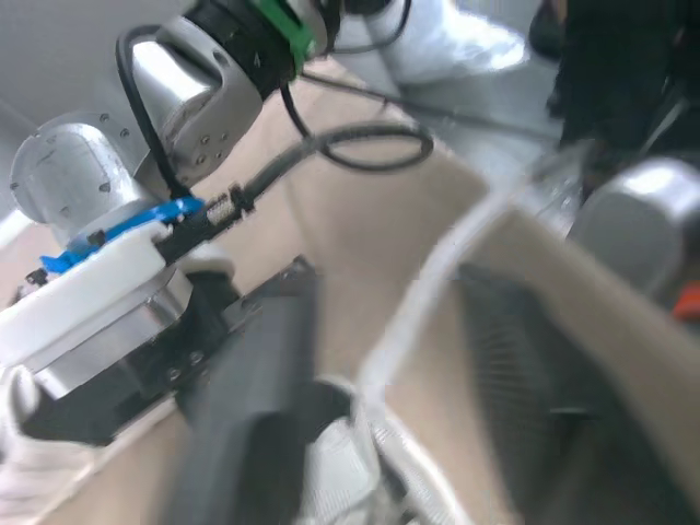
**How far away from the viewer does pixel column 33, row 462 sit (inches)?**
Approximately 9.9 inches.

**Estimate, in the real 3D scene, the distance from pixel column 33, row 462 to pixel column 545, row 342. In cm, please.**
roughly 29.9 centimeters

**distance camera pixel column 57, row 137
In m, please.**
I'd estimate 0.194 meters.

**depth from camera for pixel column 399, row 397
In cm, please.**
Estimated at 21.3 centimeters.

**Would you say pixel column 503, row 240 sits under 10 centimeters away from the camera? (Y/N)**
N

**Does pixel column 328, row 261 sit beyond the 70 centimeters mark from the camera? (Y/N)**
N

